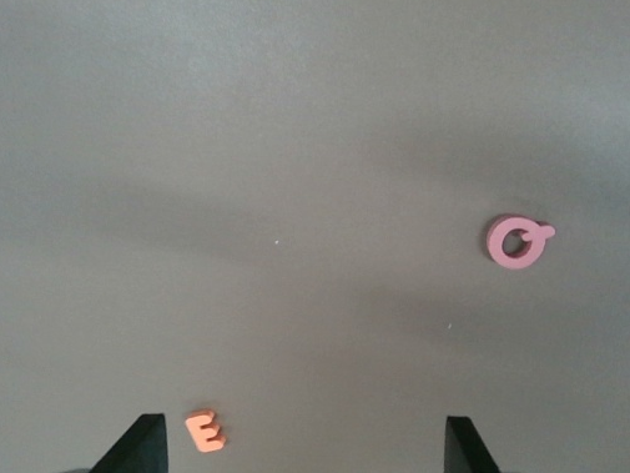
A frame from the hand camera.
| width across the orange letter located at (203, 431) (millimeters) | 23 |
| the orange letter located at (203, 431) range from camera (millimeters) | 361 |
